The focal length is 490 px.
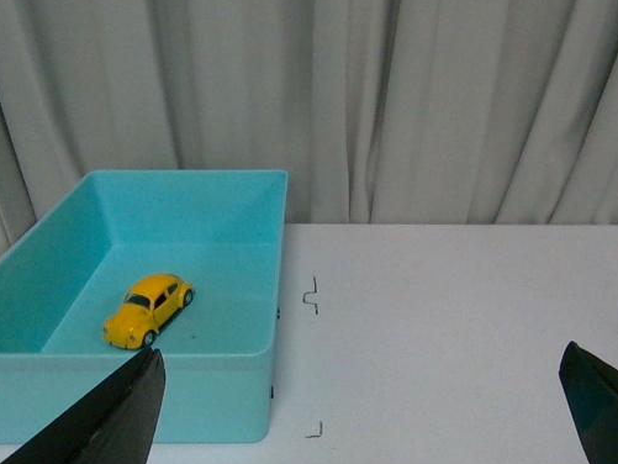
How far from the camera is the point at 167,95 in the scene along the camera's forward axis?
58.5 cm

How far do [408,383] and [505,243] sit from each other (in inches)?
11.77

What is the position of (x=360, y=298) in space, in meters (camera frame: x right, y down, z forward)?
(0.057, 0.073, 0.542)

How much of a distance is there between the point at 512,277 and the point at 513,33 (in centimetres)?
27.7

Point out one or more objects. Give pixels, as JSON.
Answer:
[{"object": "whole bin", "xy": [226, 377]}]

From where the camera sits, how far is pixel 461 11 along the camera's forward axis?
52.5cm

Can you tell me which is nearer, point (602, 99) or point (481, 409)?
point (481, 409)

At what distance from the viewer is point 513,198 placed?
65.0 centimetres

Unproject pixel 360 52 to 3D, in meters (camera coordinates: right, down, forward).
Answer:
(0.057, -0.197, 0.545)

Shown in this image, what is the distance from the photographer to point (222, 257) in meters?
0.61

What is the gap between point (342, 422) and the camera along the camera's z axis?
398mm

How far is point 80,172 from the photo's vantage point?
0.62 meters

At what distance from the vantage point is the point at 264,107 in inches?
23.16

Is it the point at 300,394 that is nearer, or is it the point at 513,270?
the point at 300,394

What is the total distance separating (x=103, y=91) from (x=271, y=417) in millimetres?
415

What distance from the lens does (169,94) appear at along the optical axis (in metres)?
0.58

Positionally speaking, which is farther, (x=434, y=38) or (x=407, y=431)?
(x=434, y=38)

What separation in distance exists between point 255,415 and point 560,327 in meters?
0.34
